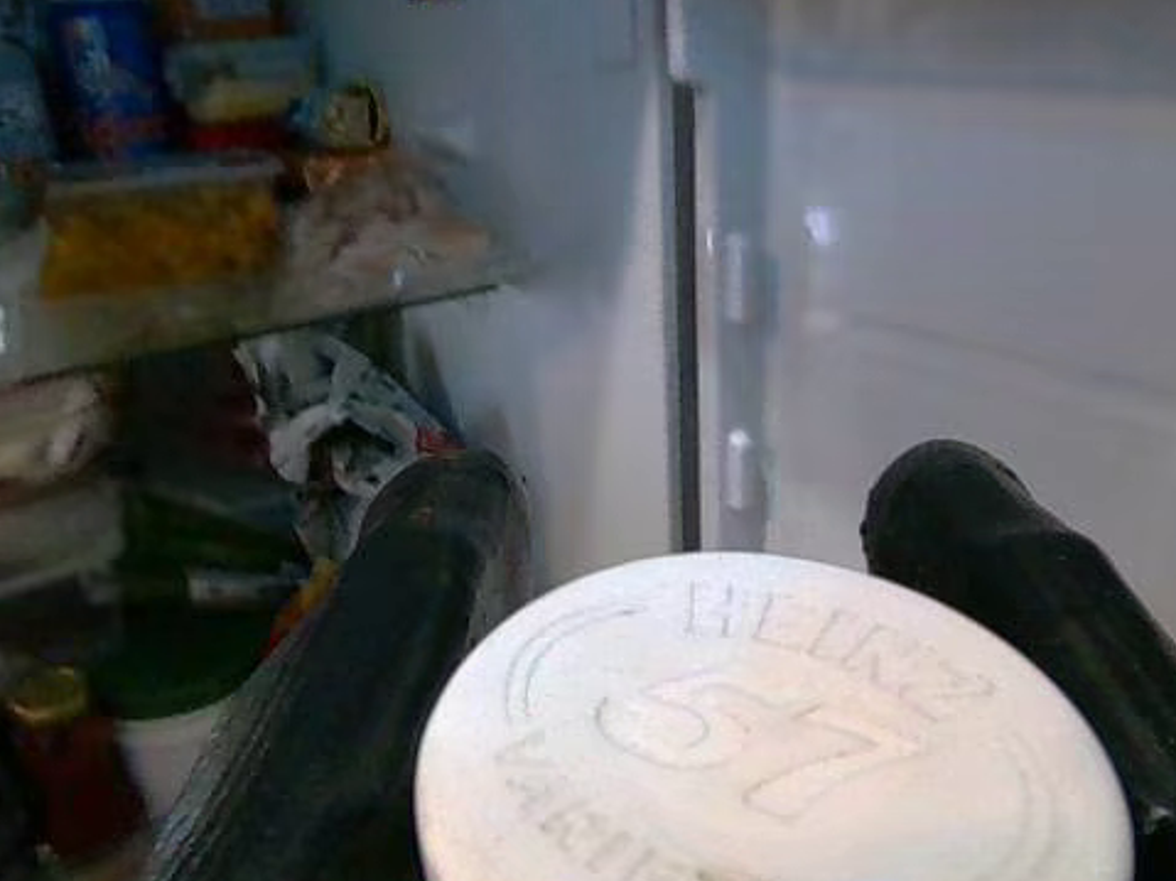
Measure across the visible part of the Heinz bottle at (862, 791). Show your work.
Real span ≈ 4.0 cm
Edges: (418, 791), (1118, 791)
Span in the image = 1118 - 418 = 700 px
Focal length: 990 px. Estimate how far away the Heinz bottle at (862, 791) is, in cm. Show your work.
Distance = focal length × real span / span in the image = 990 × 4.0 / 700 = 5.7 cm
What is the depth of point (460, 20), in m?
0.521
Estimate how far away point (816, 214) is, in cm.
35.5
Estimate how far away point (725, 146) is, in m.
0.359
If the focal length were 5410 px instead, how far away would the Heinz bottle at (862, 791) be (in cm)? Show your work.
Distance = focal length × real span / span in the image = 5410 × 4.0 / 700 = 30.9 cm
